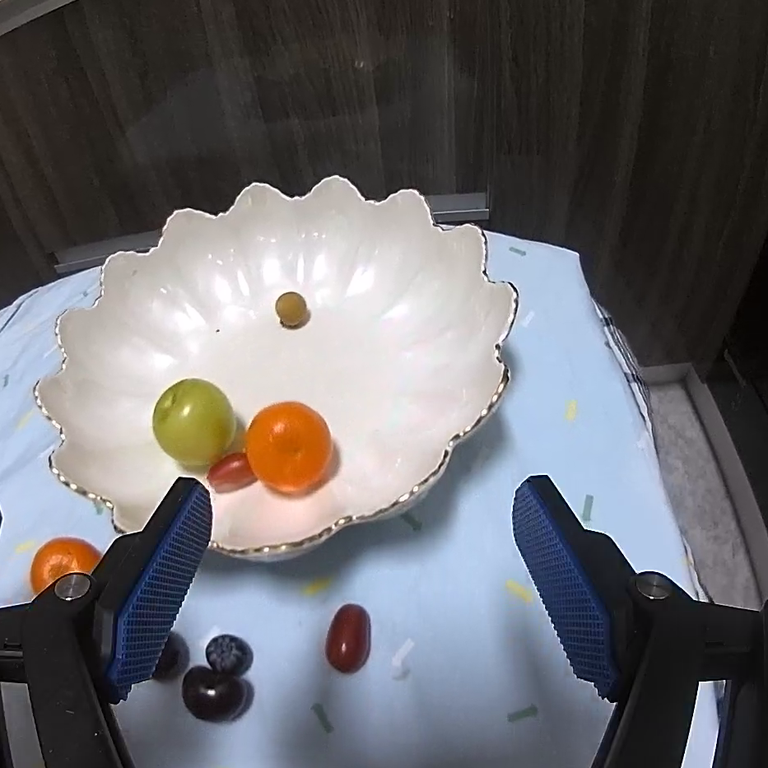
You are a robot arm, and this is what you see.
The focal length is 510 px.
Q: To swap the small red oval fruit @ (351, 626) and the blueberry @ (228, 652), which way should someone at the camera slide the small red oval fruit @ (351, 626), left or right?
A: left
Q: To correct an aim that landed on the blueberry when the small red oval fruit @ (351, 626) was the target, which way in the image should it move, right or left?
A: right
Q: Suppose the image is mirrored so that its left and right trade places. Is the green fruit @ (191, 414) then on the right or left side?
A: right
